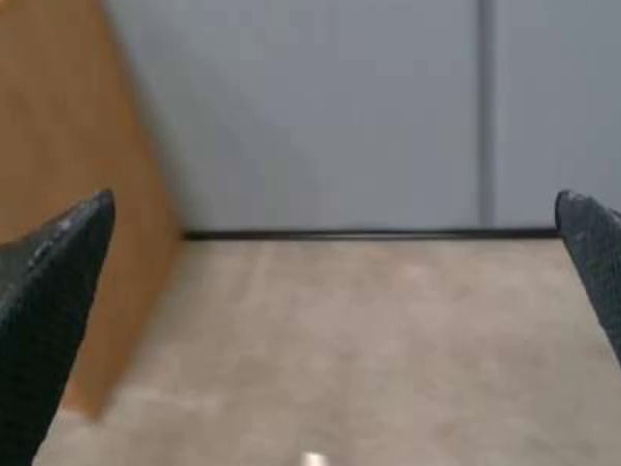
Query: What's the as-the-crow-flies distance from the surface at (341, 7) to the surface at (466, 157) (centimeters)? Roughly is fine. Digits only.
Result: 25
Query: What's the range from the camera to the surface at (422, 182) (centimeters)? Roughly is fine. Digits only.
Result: 79
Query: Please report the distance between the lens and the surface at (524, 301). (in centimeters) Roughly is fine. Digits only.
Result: 73
